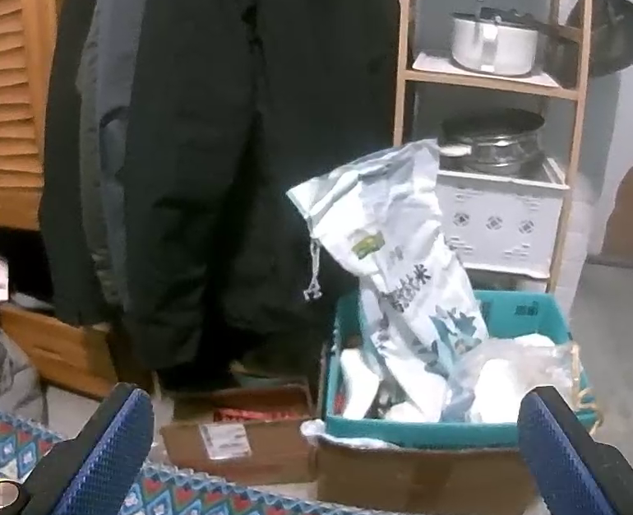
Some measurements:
how far apart the spot at <229, 503> and the wooden shelf at <493, 82>
In cm, please.
66.7
how far between the spot at <547, 247> and the teal bin at <524, 313>
In cm, please.
11.5
Do you think the wooden shelf at <493, 82> or the spot at <542, 115> is closer to the camera?
wooden shelf at <493, 82>
how far behind the spot at <324, 476>, depth-wise, is the teal bin at <524, 313> in cm?
11.8
Roughly how much farther back than the spot at <229, 503> is the spot at <547, 247> in cm?
33.4
Say the depth of the spot at <33, 16>. In cm, please.
63.5
Is the spot at <582, 80> less than 30 centimetres away from where the picture was taken? Write 1 for yes and 0 for no.
0
